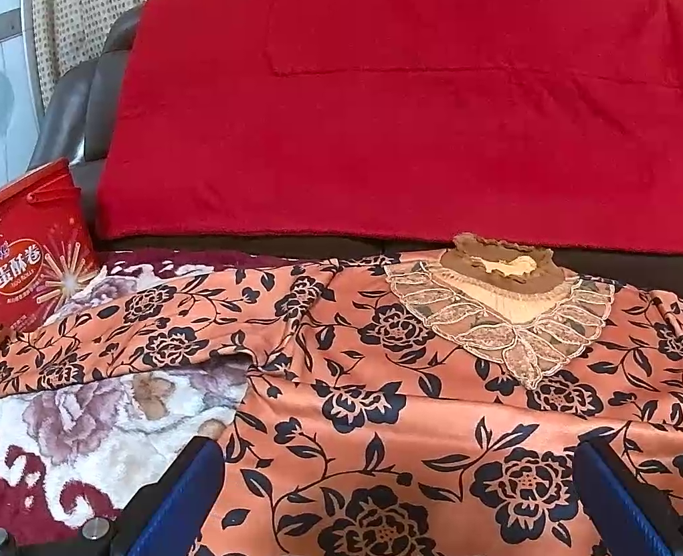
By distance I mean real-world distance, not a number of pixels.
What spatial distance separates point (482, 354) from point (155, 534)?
1.033 ft

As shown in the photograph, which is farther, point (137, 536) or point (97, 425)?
point (97, 425)

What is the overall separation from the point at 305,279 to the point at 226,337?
11.7cm

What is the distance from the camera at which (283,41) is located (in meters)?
0.56

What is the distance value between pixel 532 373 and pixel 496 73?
0.39m

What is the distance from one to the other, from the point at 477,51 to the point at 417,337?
396mm

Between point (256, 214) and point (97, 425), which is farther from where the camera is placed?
point (256, 214)

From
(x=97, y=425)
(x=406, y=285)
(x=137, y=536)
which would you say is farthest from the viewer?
(x=406, y=285)

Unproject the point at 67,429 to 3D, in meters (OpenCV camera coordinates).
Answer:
(-0.265, 0.132, 0.308)

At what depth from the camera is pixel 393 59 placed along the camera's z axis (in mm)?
513

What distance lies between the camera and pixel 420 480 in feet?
0.81

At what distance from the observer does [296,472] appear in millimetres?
271

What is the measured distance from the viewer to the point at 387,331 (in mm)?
381

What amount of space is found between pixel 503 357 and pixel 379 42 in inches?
17.84

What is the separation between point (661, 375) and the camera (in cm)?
28.6

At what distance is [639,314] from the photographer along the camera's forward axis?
0.36 meters

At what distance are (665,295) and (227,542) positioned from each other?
0.52m

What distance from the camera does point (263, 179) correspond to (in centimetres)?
57.0

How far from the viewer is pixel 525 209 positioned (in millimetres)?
483

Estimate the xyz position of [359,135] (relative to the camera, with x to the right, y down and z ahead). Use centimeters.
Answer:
(2.0, -19.1, 53.2)

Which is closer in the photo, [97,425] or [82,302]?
[97,425]

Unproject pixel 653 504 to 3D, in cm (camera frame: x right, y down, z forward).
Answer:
(6.7, 4.9, 6.1)

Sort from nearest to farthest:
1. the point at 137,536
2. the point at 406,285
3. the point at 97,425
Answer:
the point at 137,536 → the point at 97,425 → the point at 406,285
